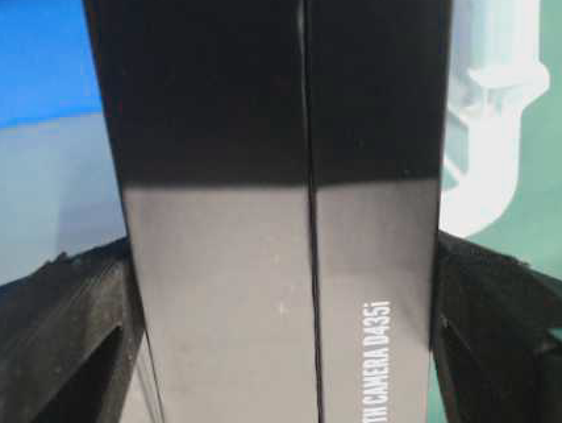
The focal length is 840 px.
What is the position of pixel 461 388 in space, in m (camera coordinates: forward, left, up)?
(0.144, -0.031, -0.030)

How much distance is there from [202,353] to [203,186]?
0.122 ft

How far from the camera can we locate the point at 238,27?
4.81 inches

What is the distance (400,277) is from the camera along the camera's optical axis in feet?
0.494

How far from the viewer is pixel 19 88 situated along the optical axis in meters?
0.400

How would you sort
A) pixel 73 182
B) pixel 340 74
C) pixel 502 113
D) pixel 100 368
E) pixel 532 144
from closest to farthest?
1. pixel 340 74
2. pixel 100 368
3. pixel 502 113
4. pixel 73 182
5. pixel 532 144

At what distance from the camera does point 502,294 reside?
0.397 feet

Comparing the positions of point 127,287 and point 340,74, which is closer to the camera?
point 340,74

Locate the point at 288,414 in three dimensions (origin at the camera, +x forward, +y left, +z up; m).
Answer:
(0.168, -0.002, -0.041)

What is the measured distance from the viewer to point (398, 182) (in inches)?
5.49

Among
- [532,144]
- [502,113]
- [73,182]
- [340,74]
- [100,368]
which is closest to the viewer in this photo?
[340,74]

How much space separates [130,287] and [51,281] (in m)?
0.029

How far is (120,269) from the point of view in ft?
0.504

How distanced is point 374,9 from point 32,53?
305 millimetres

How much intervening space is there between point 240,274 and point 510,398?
0.052m

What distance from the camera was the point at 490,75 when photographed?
0.979 ft

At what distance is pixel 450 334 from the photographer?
5.92 inches

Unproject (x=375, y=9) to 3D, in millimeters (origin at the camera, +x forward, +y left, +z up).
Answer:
(122, -14, 29)

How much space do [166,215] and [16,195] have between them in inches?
12.90

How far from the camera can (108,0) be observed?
11.8 cm

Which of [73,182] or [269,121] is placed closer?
[269,121]

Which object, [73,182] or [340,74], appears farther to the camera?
[73,182]

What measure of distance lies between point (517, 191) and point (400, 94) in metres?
0.411
